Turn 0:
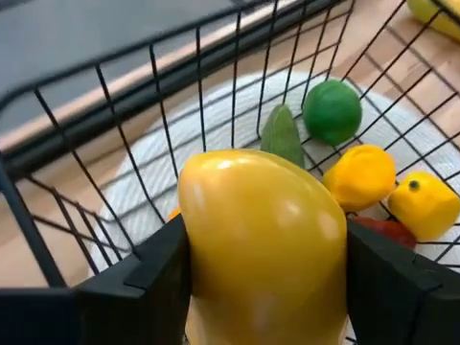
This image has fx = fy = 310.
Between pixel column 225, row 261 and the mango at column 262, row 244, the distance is 1 cm.
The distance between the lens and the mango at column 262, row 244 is 8 cm.
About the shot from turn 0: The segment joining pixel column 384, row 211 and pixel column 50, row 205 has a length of 27 cm.
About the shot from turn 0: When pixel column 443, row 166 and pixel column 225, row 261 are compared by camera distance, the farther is pixel column 443, row 166.
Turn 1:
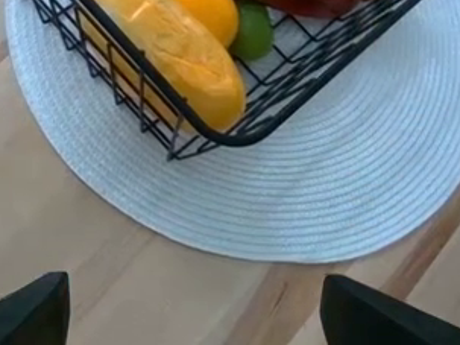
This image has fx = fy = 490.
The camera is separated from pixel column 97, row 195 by 31 cm.
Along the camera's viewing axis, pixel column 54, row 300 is 9 cm out.
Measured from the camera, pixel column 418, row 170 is 38 cm away.
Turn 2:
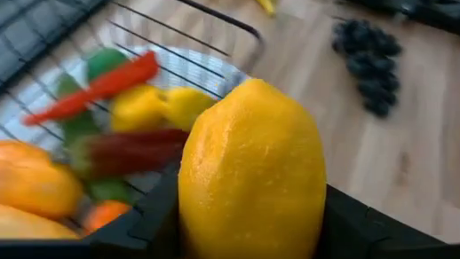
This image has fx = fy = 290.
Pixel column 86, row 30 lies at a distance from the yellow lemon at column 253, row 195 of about 42 cm.
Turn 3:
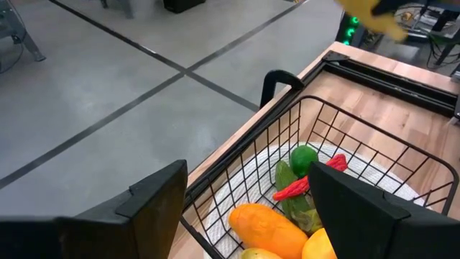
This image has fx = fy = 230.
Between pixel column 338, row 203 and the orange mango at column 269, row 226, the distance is 23 cm.
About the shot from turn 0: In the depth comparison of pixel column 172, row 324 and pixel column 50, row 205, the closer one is pixel column 172, row 324.
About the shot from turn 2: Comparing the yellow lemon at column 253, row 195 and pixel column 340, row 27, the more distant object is pixel column 340, row 27.
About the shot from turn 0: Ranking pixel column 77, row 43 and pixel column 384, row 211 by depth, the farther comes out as pixel column 77, row 43.
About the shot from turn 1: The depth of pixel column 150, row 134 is 33 cm.
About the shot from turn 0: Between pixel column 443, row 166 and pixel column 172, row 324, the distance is 32 cm.
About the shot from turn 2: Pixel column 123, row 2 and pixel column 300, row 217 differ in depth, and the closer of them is pixel column 300, row 217.
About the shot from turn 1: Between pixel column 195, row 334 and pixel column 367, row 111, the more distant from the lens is pixel column 367, row 111.
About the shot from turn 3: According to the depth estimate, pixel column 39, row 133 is 167 cm from the camera.
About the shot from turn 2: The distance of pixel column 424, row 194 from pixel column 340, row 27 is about 23 cm.
